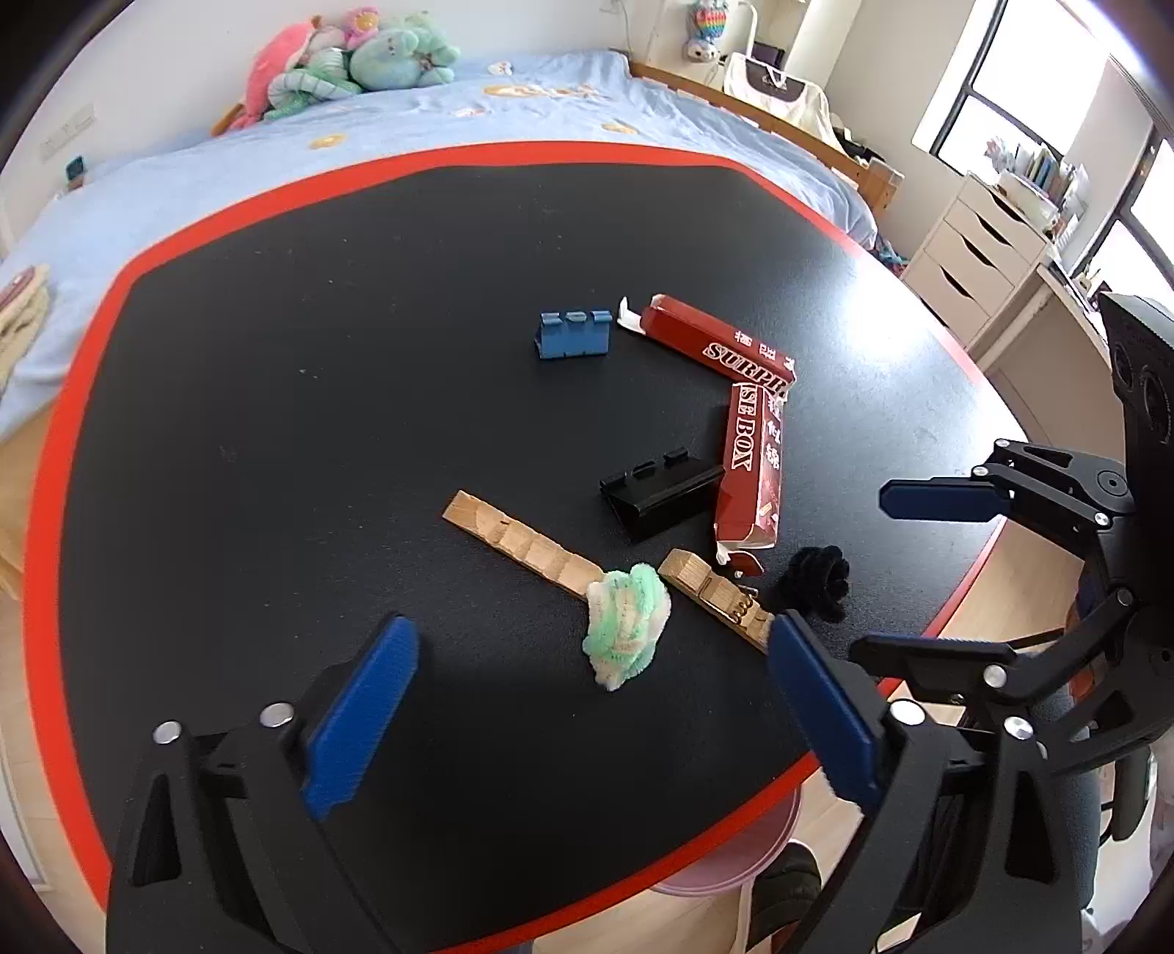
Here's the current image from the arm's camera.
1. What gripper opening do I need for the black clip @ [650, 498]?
0.025 metres
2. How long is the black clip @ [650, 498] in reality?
0.043 metres
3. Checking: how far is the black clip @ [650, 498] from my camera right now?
0.149 metres
